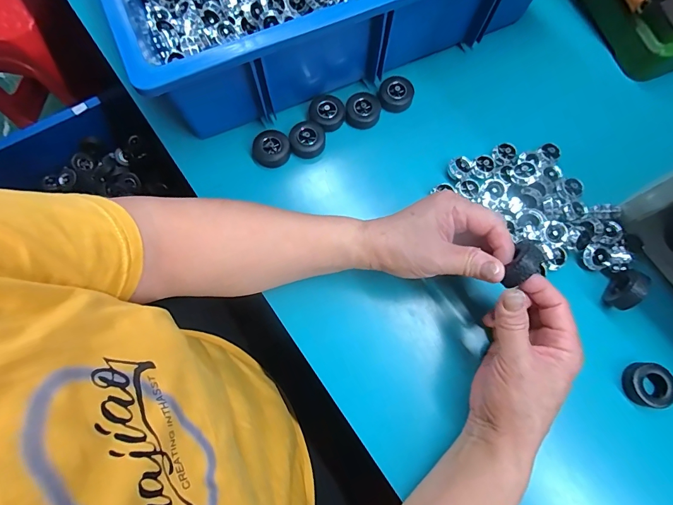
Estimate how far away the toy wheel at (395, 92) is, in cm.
40.8
